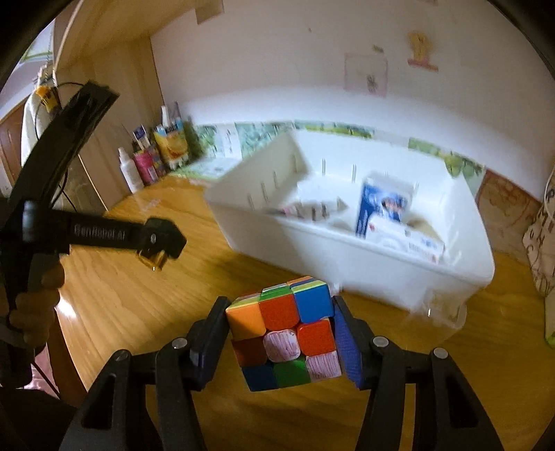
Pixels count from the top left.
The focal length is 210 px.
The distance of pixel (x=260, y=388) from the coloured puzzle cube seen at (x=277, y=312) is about 0.045 metres.
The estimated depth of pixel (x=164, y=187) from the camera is 0.455 metres.
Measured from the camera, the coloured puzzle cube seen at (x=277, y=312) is 0.098 metres away.
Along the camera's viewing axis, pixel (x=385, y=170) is 0.312 metres out.
